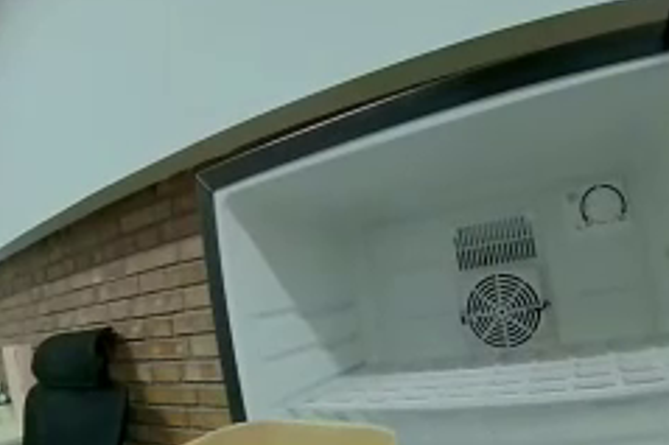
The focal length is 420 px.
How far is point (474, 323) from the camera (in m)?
0.473
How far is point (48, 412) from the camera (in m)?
0.997
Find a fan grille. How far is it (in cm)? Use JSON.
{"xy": [502, 312], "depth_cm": 45.6}
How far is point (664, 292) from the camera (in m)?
0.388
